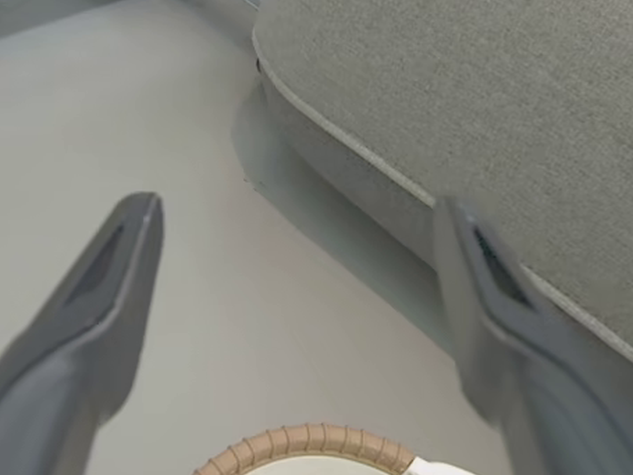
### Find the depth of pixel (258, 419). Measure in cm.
42.1 centimetres.

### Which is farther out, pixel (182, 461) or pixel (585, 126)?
Pixel (182, 461).

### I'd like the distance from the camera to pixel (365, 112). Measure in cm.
41.3 centimetres.

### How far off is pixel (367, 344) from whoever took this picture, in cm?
47.8 centimetres.

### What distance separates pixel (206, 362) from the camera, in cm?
43.6 centimetres.

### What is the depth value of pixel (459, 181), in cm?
39.7 centimetres.

